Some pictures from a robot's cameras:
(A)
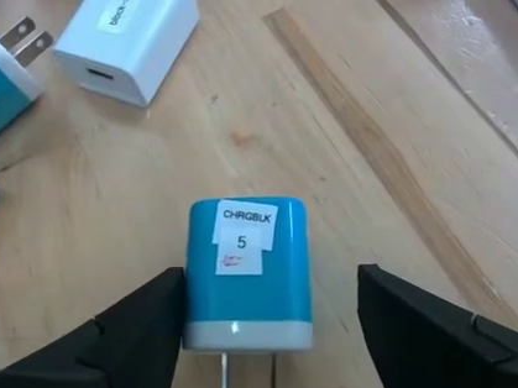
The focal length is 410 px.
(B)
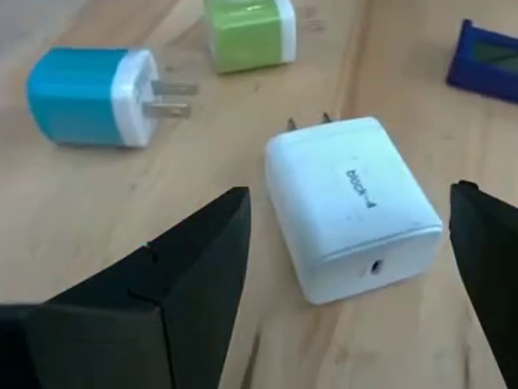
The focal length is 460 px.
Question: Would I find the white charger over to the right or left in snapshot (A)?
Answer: Left

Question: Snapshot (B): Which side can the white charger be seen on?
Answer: Right

